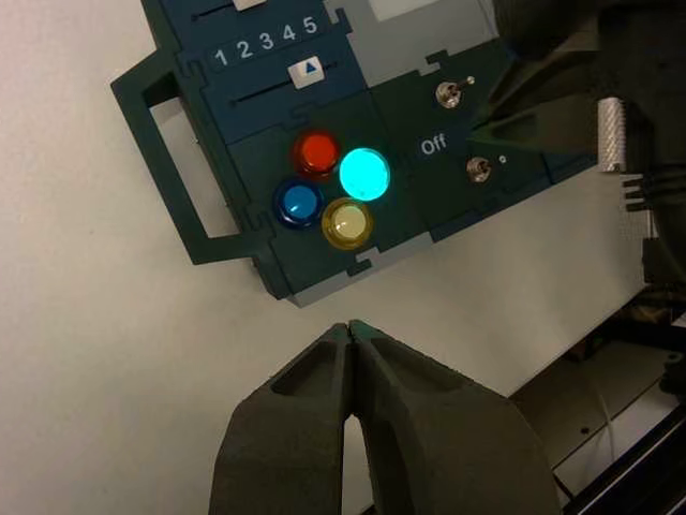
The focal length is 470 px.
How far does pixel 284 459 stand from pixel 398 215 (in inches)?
9.74

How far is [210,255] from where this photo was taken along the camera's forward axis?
0.276 meters

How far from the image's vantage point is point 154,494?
1.147 ft

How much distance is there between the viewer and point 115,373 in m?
0.342

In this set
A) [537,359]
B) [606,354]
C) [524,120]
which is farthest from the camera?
[606,354]

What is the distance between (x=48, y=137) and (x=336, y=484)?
361 mm

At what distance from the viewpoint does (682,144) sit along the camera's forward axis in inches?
3.19

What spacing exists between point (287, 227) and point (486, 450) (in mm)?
226

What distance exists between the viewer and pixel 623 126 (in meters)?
0.083

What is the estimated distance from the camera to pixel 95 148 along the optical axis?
1.111 feet

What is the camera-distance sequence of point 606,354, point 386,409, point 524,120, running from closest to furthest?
point 386,409
point 524,120
point 606,354

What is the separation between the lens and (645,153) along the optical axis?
83 mm

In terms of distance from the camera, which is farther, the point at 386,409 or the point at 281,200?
the point at 281,200

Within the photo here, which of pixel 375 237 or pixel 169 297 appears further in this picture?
pixel 169 297

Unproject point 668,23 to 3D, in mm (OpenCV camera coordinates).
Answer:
(54, -39, 79)

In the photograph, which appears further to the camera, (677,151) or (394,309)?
(394,309)

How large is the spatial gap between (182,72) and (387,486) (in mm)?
255

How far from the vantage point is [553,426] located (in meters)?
0.583

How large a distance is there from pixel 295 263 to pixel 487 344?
0.715ft

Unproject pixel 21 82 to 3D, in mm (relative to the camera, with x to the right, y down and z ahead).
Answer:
(-235, -129, 326)

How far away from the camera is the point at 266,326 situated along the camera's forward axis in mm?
371

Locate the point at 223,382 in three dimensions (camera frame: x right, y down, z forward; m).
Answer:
(-0.095, 0.099, 0.362)

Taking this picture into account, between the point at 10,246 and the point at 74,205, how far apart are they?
0.176ft
